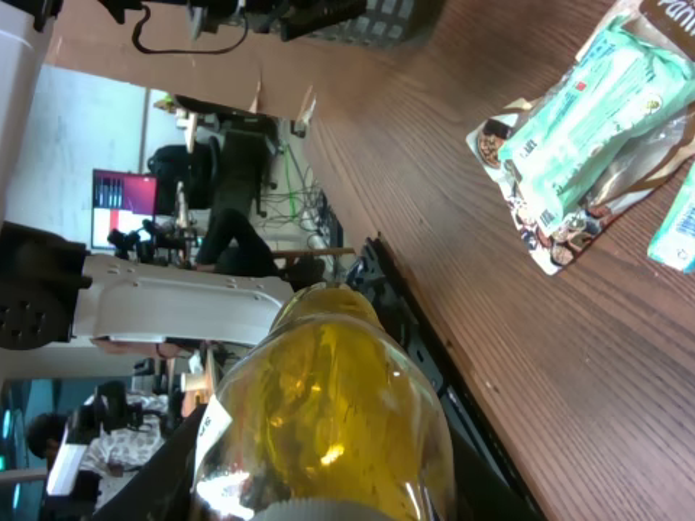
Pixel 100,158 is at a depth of 137 in.
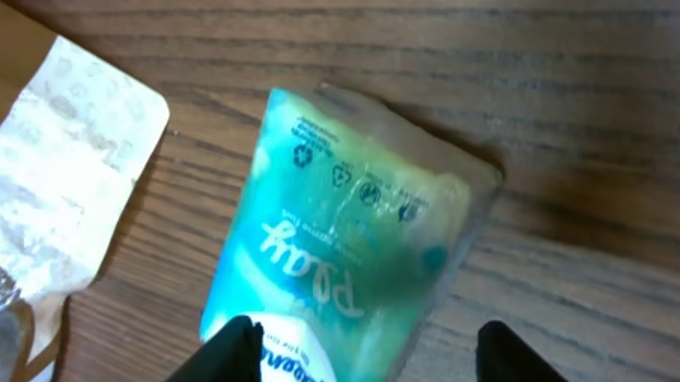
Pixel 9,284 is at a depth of 7 in.
